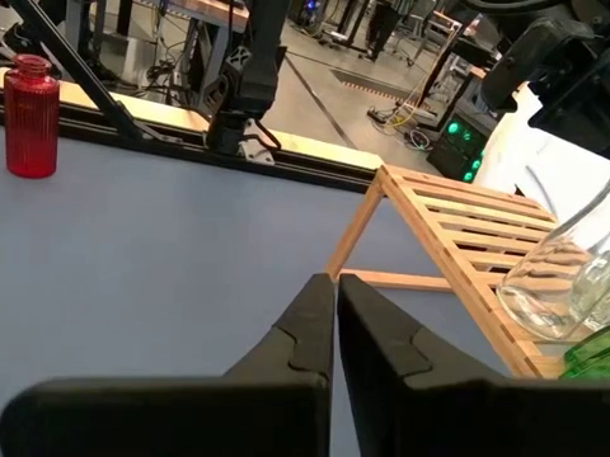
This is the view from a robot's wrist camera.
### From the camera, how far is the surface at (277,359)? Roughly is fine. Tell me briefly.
Measured from the camera, the surface at (277,359) is 6 cm away.

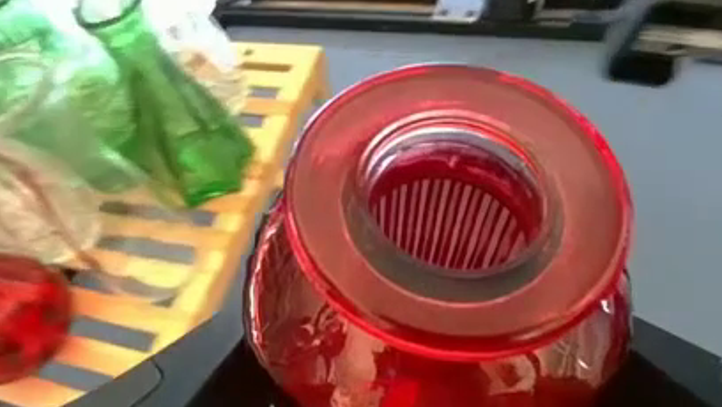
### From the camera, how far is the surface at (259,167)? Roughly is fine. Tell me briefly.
Measured from the camera, the surface at (259,167) is 36 cm away.

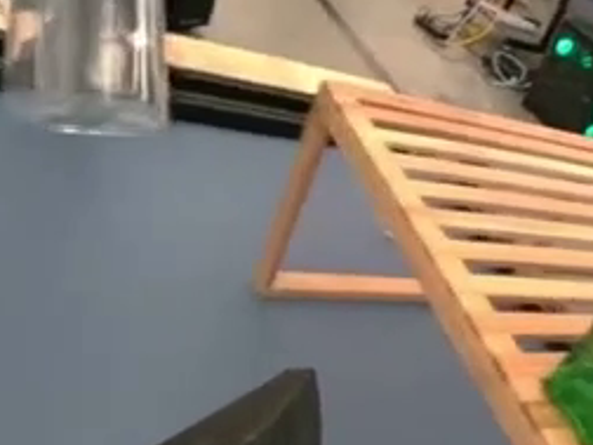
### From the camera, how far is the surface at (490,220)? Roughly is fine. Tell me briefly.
Measured from the camera, the surface at (490,220) is 41 cm away.

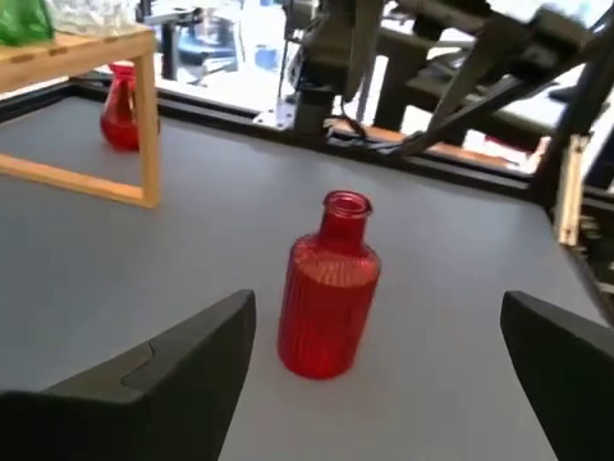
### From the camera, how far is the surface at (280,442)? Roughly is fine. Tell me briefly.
Measured from the camera, the surface at (280,442) is 25 cm away.

